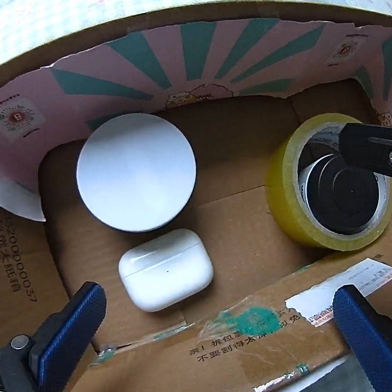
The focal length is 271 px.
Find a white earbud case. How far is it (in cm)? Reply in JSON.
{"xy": [166, 276], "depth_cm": 15.9}
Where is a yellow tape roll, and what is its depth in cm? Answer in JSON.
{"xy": [286, 199], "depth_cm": 16.3}
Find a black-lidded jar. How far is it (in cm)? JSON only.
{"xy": [346, 195], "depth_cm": 16.2}
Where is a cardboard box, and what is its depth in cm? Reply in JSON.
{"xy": [264, 361], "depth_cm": 10.5}
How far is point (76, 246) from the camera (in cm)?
16.8
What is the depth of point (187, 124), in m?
0.190
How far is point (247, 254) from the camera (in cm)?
19.2
